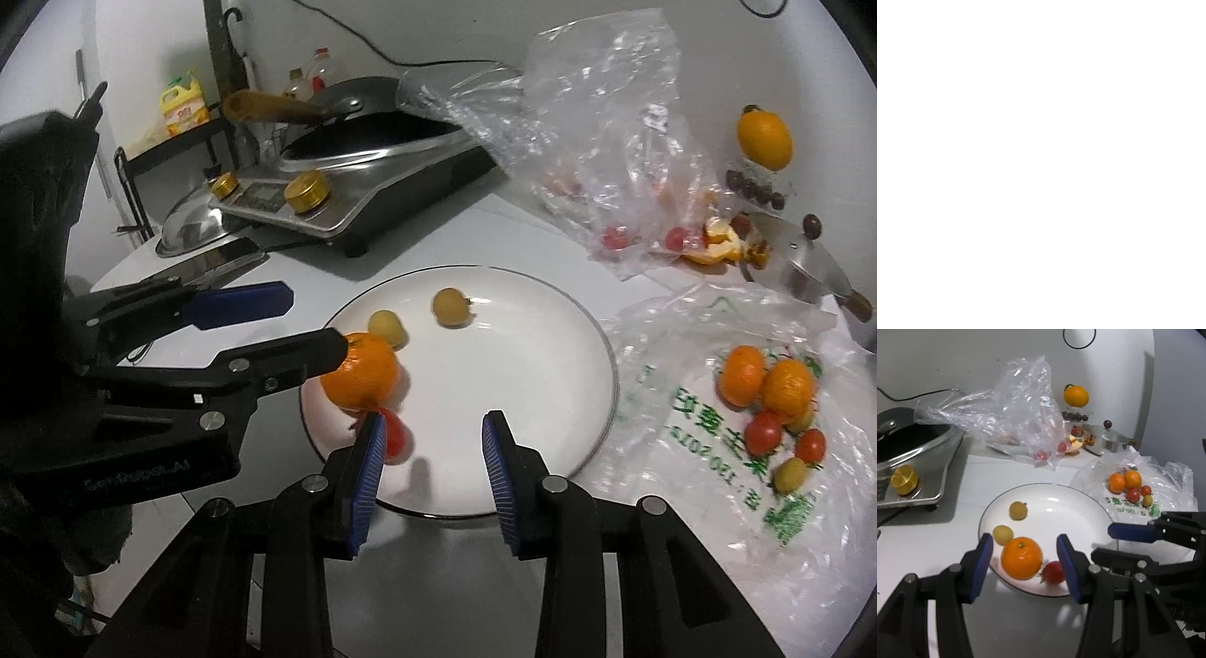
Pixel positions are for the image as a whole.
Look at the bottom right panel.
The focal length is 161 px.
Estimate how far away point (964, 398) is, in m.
0.38
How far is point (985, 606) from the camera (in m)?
0.14
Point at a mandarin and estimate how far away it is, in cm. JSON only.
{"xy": [1021, 558], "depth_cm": 14.4}
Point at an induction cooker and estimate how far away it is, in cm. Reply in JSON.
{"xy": [902, 475], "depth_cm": 16.4}
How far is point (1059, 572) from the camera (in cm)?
14.6
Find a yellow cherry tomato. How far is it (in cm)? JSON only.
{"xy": [1002, 534], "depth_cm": 18.3}
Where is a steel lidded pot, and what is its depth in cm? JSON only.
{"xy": [1111, 438], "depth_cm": 42.4}
